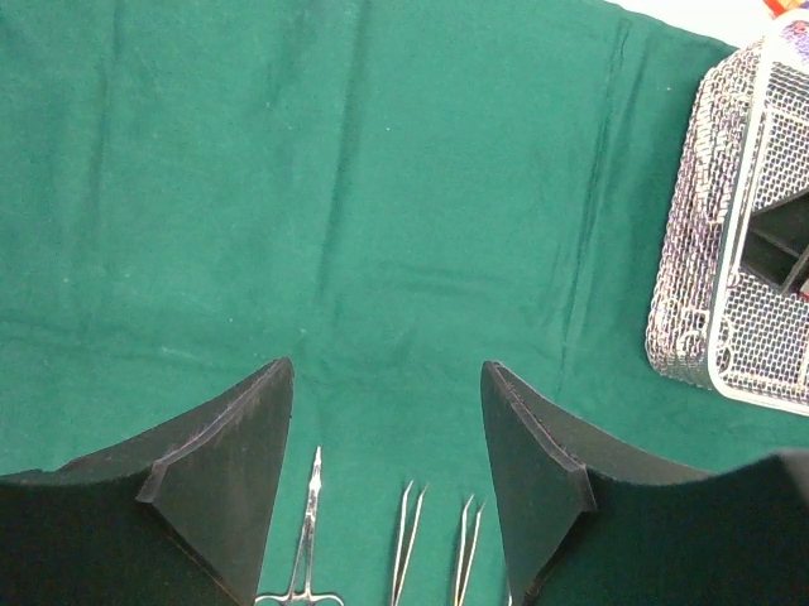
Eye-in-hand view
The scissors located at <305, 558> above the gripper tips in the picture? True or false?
False
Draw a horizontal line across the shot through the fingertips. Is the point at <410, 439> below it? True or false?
True
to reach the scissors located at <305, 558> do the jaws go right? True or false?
False
